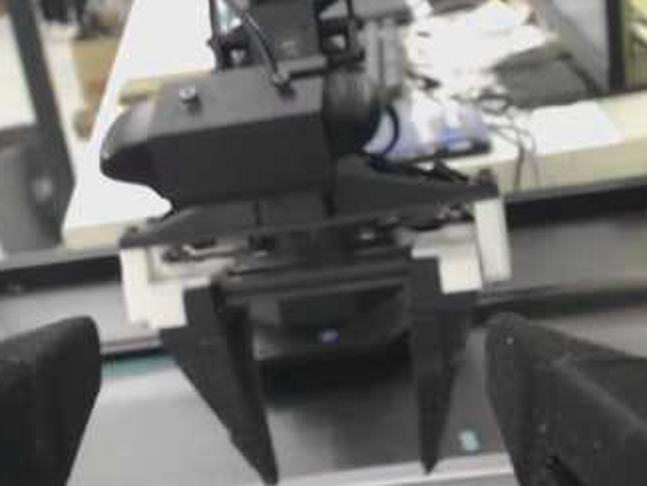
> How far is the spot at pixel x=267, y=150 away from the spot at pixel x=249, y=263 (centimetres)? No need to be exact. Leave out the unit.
5
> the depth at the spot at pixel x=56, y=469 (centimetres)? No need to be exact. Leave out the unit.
14
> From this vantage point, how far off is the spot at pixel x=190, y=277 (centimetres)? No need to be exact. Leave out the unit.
50
